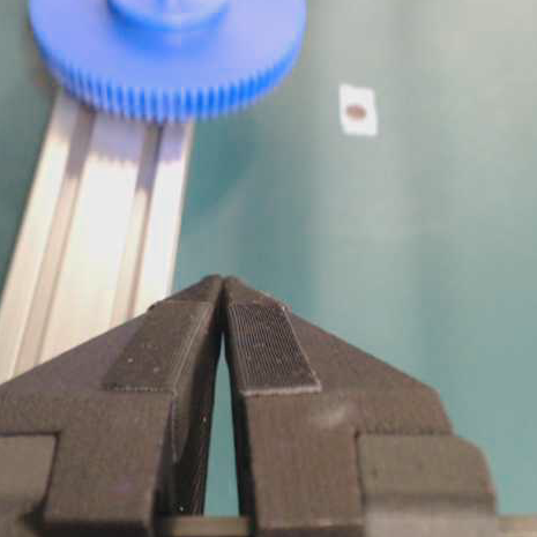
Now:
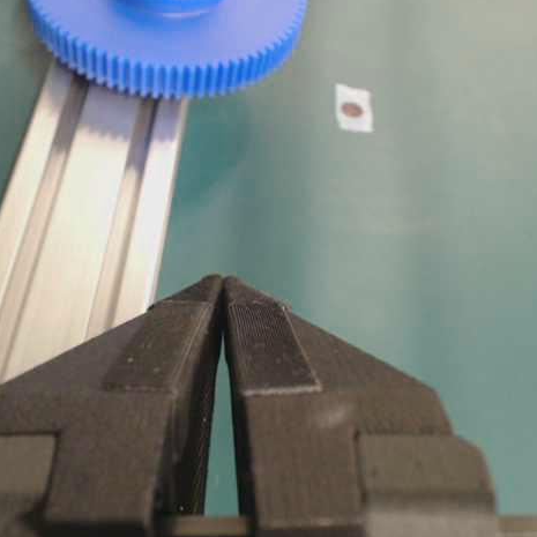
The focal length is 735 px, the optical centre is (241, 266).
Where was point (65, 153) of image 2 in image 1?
[76, 179]
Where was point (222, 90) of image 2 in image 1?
[224, 111]
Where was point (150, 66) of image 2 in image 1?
[154, 93]
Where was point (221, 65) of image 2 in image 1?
[222, 88]
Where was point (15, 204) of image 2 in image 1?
[32, 232]
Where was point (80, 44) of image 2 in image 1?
[85, 74]
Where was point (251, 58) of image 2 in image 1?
[252, 78]
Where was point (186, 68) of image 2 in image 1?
[188, 93]
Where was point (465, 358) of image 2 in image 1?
[470, 357]
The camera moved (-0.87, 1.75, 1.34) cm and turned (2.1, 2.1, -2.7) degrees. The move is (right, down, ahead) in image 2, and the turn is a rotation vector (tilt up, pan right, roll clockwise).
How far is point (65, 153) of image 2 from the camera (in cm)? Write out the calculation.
In image 1: (76, 179)
Lens distortion: small
With the camera's turn undone = (76, 179) rotated by (-2.1, -2.1, 2.7) degrees = (52, 197)
Disparity in y = 197 - 153 = 44 px
Pixels from centre = 197 - 266 = -69 px
Depth = (focal length · move down - pixels from centre · move ahead) / disparity = (735 · 1.75 - (-69) · 1.34) / 44 = (1286.25 - (-92.46)) / 44 = 1378.71 / 44 = 31.3 cm
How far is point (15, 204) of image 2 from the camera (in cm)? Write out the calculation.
In image 1: (32, 232)
Lens distortion: small
With the camera's turn undone = (32, 232) rotated by (-2.1, -2.1, 2.7) degrees = (4, 248)
Disparity in y = 248 - 204 = 44 px
Pixels from centre = 248 - 266 = -18 px
Depth = (focal length · move down - pixels from centre · move ahead) / disparity = (735 · 1.75 - (-18) · 1.34) / 44 = (1286.25 - (-24.12)) / 44 = 1310.37 / 44 = 29.8 cm
